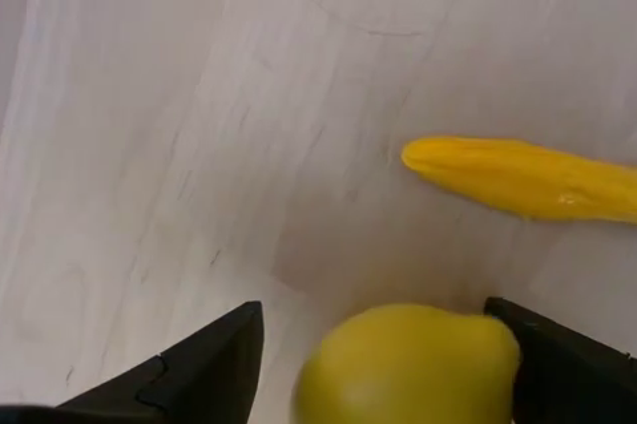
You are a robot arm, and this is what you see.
To keep a napkin apart from the slim yellow pepper near (575, 189), which side of the photo, left or right, should it be placed on?
left
After rotating the picture half a turn, is the yellow lemon on the right or left of the slim yellow pepper near (575, 189)?
right
